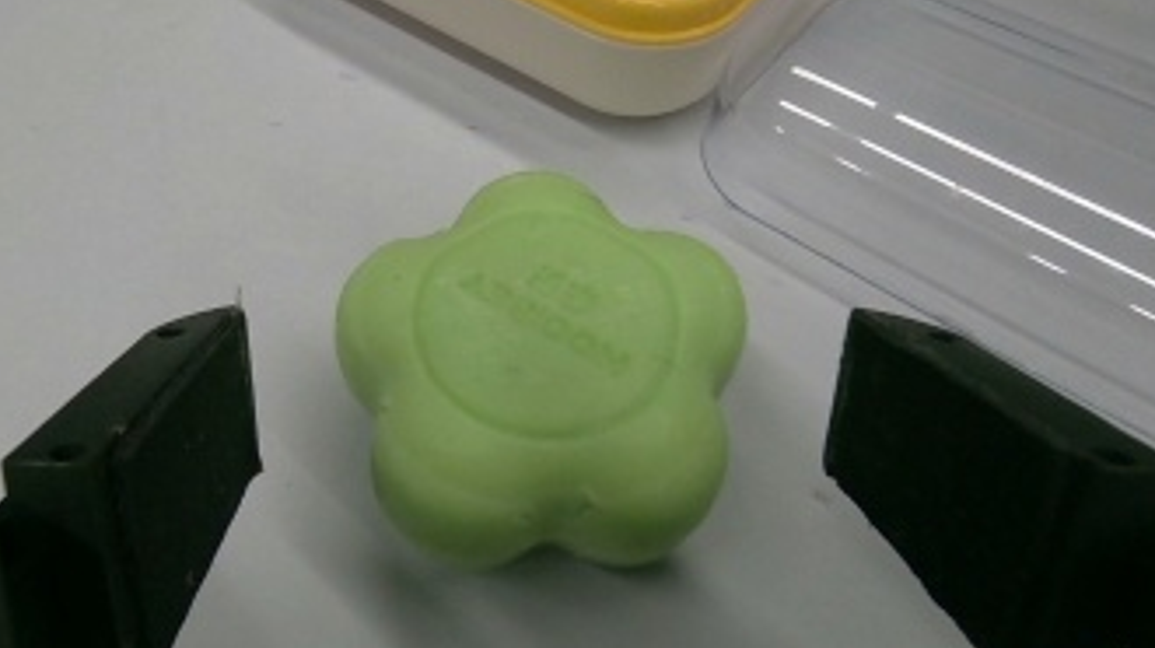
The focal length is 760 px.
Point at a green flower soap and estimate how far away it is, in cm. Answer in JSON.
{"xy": [540, 366], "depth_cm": 10.5}
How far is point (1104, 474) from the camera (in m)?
0.06
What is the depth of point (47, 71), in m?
0.19
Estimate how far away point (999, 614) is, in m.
0.07
